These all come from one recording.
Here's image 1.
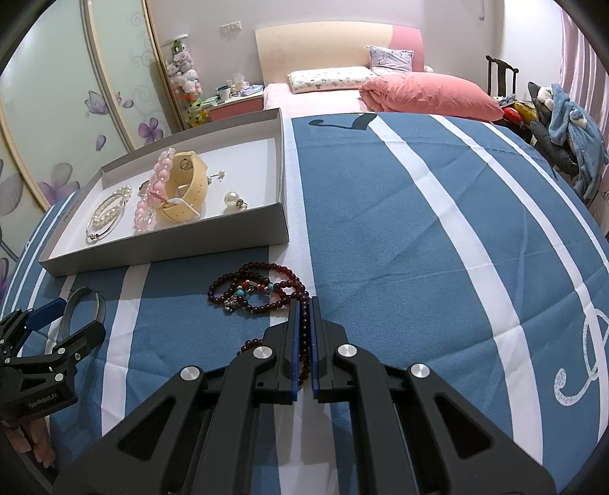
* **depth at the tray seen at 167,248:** 14.9cm.
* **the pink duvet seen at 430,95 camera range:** 78.3cm.
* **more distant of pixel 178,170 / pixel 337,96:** Pixel 337,96.
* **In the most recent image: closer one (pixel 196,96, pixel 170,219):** Pixel 170,219.
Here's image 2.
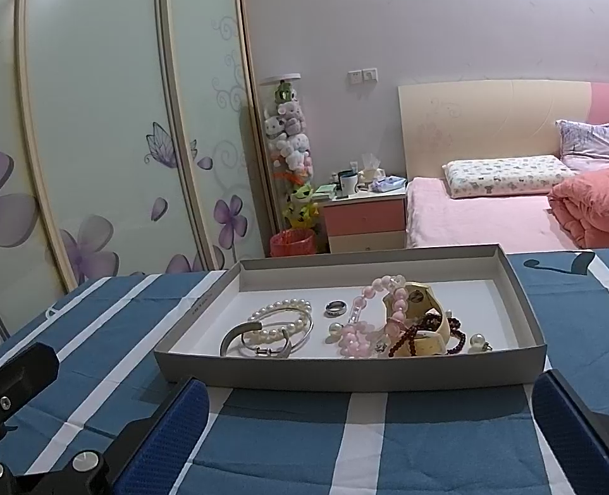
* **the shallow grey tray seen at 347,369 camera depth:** 27.2cm.
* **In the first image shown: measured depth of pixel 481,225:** 15.1cm.
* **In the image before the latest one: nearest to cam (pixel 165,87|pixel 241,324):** Pixel 241,324.
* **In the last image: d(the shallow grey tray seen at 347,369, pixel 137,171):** 134.9cm.
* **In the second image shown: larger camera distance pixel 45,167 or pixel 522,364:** Pixel 45,167.
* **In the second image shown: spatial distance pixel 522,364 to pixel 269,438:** 18.8cm.
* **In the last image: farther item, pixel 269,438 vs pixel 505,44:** Pixel 505,44.
